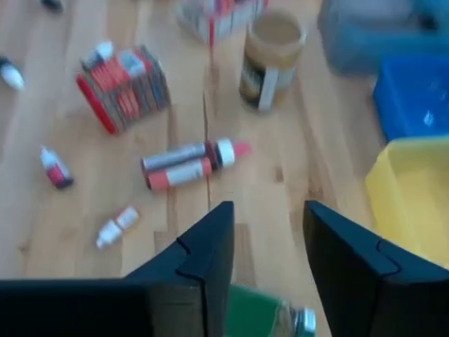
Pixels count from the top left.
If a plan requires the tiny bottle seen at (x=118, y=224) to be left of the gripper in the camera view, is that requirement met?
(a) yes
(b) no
a
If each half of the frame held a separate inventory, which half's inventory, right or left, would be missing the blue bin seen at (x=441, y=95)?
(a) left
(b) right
a
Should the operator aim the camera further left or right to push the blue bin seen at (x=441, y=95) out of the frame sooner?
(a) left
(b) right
a
